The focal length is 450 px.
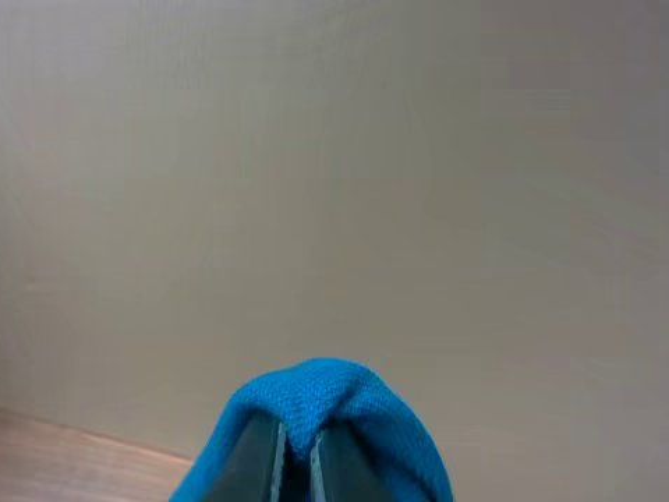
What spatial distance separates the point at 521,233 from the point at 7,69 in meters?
0.593

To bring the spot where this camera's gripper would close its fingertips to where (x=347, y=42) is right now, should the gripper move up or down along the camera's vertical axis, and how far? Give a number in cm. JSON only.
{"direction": "up", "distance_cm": 23.5}

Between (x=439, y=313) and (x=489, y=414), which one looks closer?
(x=439, y=313)

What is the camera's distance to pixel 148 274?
0.563 m

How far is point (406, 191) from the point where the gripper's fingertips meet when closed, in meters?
0.418

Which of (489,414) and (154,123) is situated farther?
(489,414)

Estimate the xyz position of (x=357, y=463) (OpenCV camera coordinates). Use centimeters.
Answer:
(0.3, 3.0, 6.4)

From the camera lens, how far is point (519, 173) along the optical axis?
1.557ft

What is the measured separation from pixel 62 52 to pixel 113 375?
0.434 meters

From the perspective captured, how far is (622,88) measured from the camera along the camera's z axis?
17.14 inches

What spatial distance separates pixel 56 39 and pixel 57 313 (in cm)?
35.4

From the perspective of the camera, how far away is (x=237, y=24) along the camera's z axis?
1.441 ft

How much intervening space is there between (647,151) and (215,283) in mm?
484

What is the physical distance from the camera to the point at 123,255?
556mm

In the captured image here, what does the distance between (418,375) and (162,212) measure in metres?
0.380

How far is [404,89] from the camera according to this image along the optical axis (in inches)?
17.76

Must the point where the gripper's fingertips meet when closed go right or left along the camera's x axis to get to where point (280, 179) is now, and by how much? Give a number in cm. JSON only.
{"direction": "left", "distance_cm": 5.2}

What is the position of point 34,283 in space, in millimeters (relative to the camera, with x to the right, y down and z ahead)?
(-409, 45, 586)

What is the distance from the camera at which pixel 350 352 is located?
0.585 m

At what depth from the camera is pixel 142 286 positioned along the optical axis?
57.2cm

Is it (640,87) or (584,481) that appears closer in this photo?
(640,87)

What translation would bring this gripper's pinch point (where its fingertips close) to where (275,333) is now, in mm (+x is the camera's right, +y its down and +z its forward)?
(-70, 74, 489)

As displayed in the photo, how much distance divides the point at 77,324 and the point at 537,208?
0.601 metres

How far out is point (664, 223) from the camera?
48.3 centimetres

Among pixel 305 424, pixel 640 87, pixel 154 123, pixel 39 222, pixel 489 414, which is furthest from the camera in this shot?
pixel 489 414

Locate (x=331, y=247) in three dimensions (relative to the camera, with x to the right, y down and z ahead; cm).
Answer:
(-0.5, -0.4, 52.7)

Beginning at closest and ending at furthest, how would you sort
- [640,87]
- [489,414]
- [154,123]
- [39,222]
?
[640,87]
[154,123]
[39,222]
[489,414]
